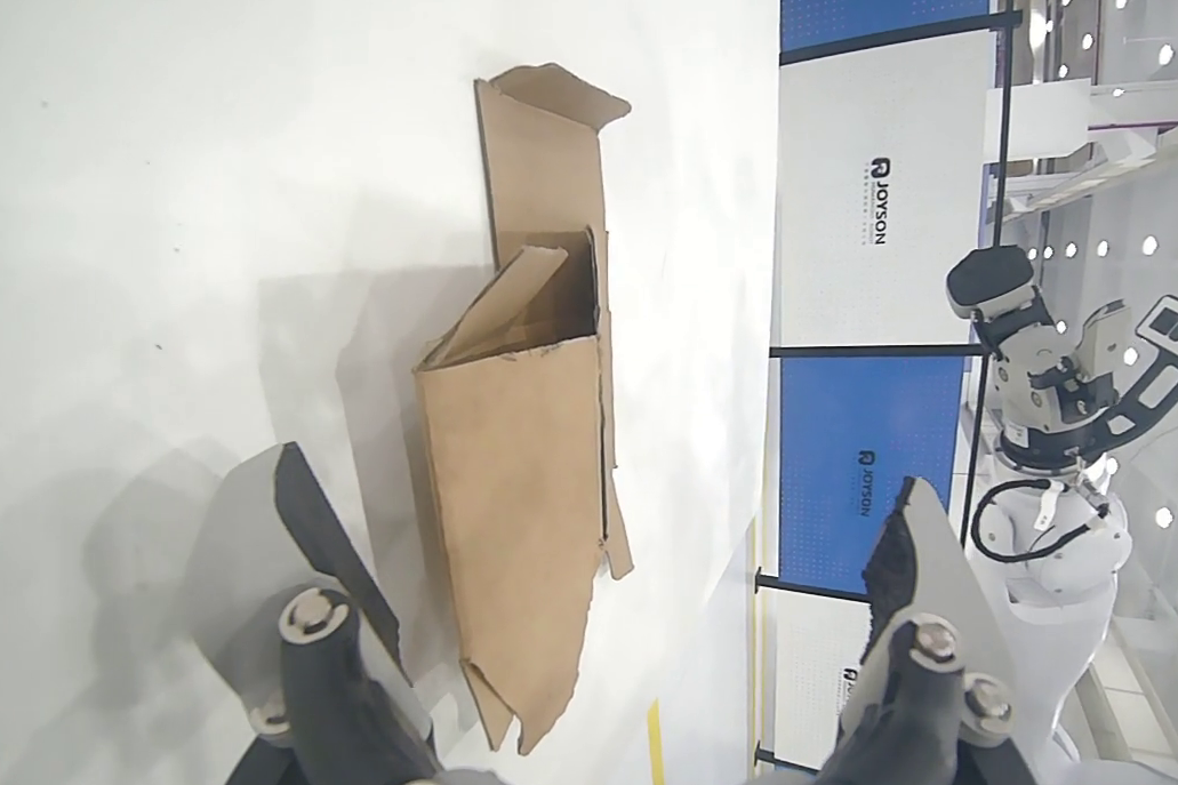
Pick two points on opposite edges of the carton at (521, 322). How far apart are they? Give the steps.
True span ≈ 23.2 cm
Endpoints: (520, 68), (525, 753)
Apparent span = √((525 − 520)² + (753 − 68)²) = 685 px
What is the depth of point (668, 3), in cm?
30.1
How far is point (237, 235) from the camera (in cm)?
11.2
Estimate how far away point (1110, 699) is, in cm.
453.6
